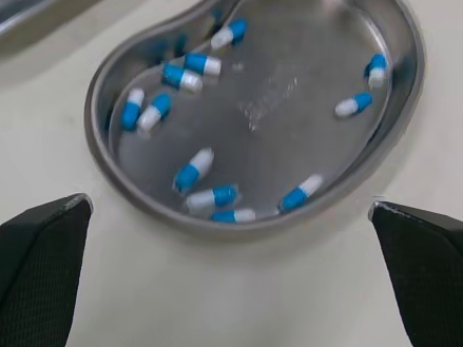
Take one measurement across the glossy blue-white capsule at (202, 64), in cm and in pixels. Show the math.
Physical size ≈ 1.8 cm
Endpoints: (185, 60), (221, 69)
Size in pixels = √((221 − 185)² + (69 − 60)²) = 37 px
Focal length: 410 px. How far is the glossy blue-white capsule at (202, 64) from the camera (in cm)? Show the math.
Depth = focal length × physical size ÷ size in pixels = 410 × 1.8 ÷ 37 = 19.9 cm
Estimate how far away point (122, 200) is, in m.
0.180
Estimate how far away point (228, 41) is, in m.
0.207
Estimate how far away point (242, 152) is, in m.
0.191
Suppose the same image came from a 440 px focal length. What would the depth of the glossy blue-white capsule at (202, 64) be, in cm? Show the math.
Depth = focal length × physical size ÷ size in pixels = 440 × 1.8 ÷ 37 = 21.4 cm
